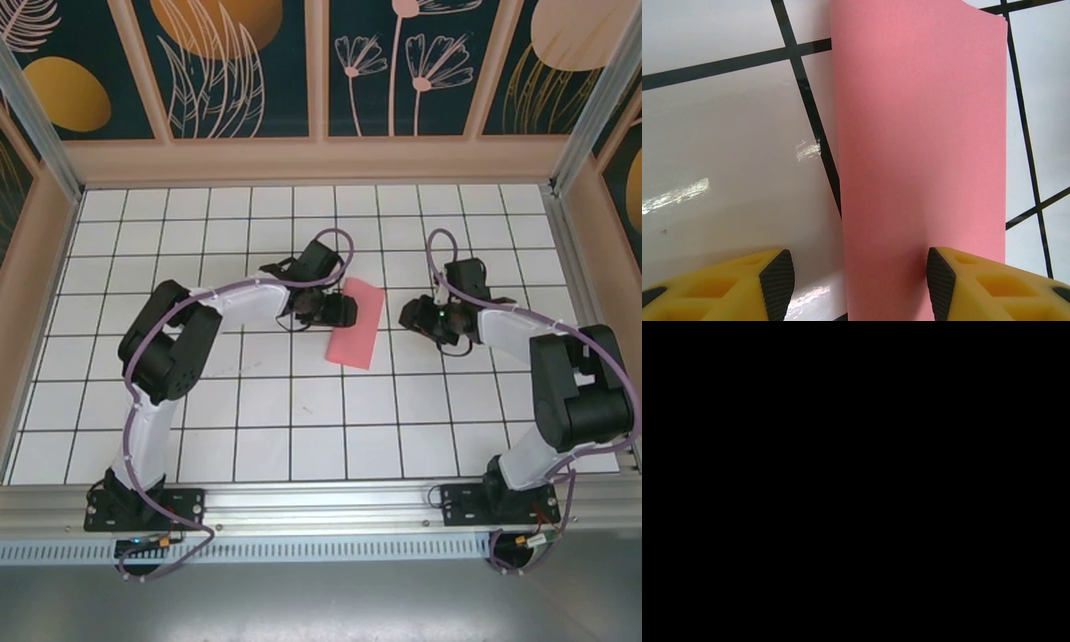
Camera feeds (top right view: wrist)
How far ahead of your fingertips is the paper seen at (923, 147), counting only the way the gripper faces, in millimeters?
27 mm
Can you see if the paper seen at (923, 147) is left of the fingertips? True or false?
false
